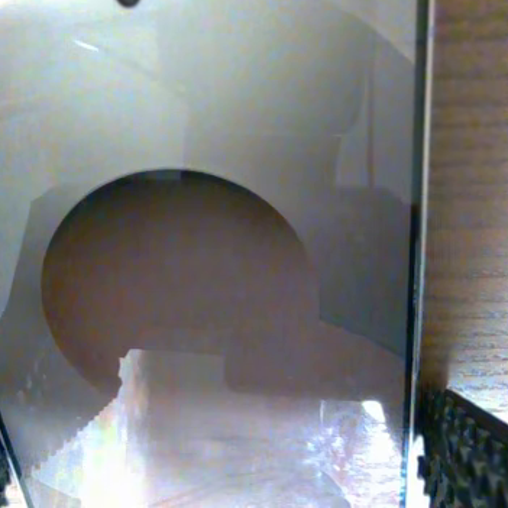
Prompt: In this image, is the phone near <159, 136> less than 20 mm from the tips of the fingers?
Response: No.

